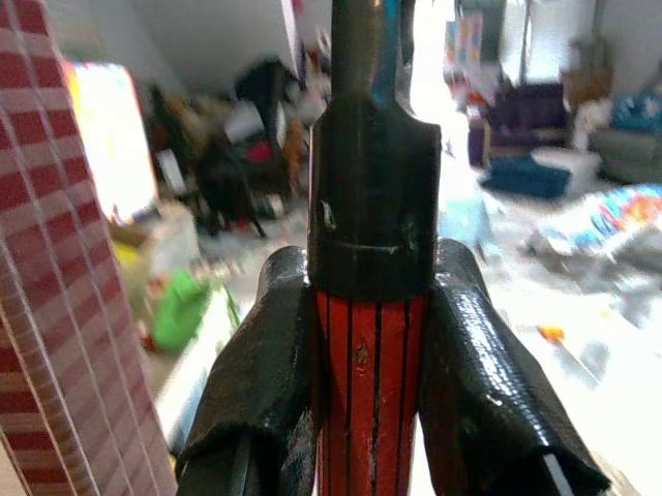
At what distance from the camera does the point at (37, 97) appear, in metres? It's 0.394 metres away.
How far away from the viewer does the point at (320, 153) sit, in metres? Looks like 0.068 metres.
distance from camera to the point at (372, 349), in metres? Close to 0.073 metres.
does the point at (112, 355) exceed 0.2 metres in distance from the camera Yes
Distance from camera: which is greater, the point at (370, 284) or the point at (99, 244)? The point at (99, 244) is farther.
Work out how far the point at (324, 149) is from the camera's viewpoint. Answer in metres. Looks like 0.067 metres.
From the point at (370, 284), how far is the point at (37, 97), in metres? About 0.455 metres, straight-line.
